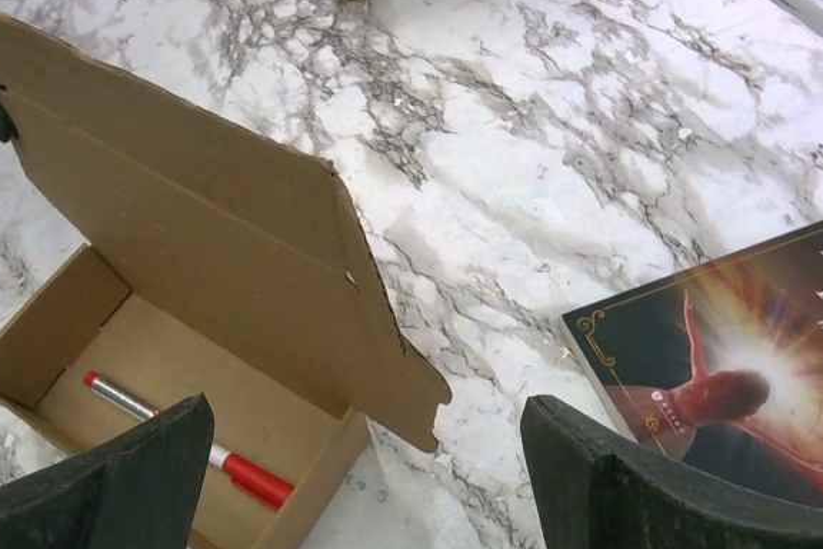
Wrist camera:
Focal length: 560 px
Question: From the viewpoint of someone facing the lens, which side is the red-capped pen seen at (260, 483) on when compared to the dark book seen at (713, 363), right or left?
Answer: right

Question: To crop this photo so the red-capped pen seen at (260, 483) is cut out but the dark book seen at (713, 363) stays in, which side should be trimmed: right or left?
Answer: left

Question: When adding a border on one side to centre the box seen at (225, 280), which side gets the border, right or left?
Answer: left

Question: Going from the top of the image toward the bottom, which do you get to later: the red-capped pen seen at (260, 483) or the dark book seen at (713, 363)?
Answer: the red-capped pen

